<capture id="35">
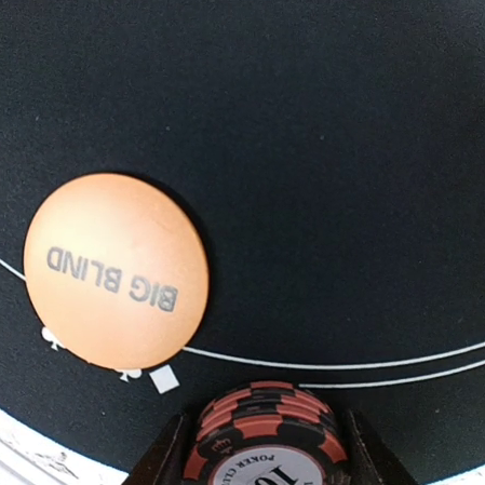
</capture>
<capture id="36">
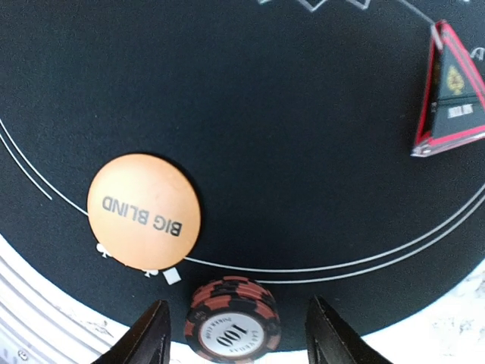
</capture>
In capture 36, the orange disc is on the left.
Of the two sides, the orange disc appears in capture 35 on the left.
